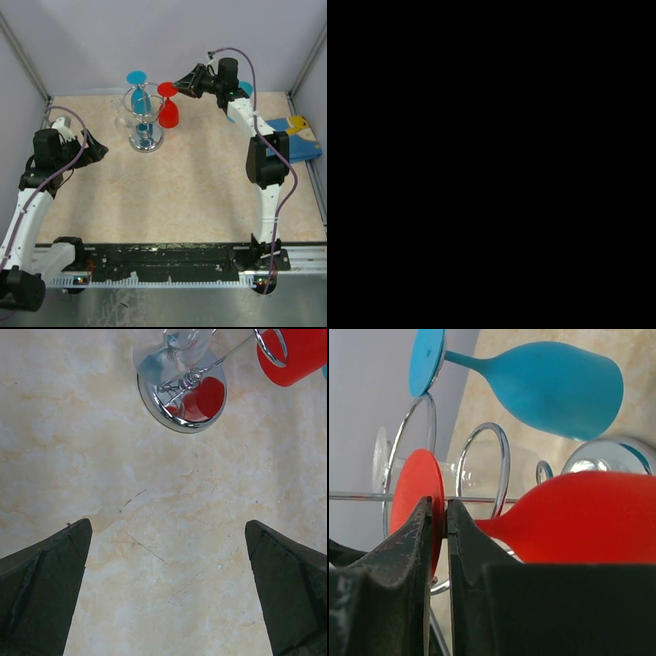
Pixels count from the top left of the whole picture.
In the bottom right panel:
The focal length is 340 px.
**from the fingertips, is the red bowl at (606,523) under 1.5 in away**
no

